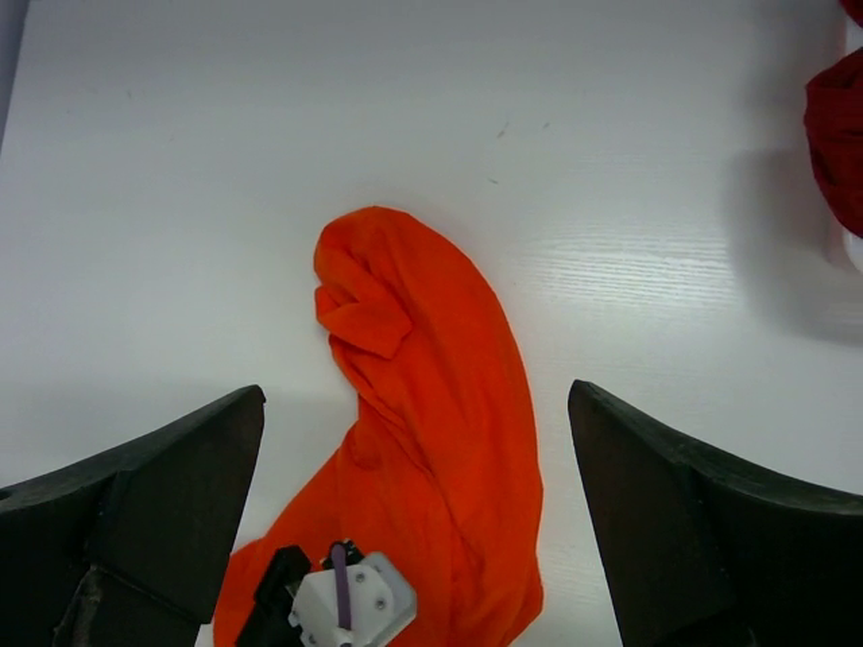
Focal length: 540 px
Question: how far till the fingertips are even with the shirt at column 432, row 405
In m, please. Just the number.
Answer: 0.175

